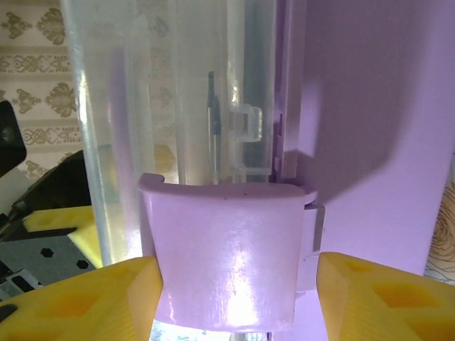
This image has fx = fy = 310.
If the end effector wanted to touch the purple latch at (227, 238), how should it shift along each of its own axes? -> 0.1 inches to the left, 0.5 inches up, 0.1 inches back
